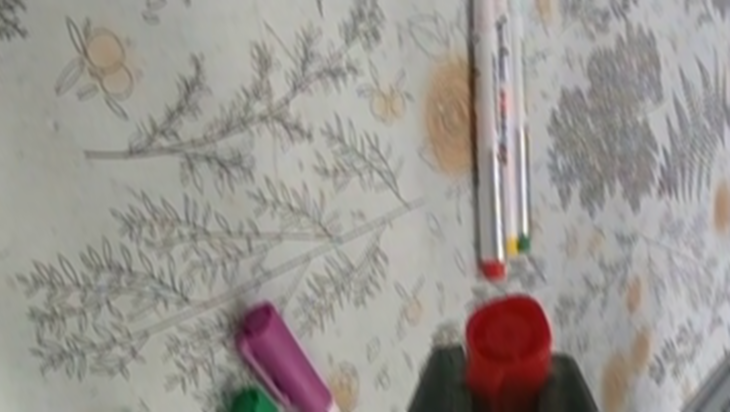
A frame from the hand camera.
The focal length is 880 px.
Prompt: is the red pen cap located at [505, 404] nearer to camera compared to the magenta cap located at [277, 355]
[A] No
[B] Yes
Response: [B] Yes

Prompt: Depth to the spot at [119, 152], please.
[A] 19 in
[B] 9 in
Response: [B] 9 in

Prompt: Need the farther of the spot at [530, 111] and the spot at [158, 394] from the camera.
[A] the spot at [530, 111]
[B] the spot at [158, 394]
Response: [A] the spot at [530, 111]

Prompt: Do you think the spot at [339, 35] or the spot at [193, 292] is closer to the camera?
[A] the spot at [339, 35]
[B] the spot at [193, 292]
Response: [B] the spot at [193, 292]

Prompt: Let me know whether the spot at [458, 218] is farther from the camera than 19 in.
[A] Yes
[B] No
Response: [B] No

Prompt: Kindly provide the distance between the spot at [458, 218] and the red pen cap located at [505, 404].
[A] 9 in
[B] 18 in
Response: [A] 9 in

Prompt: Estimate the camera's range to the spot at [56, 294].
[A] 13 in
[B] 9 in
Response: [B] 9 in

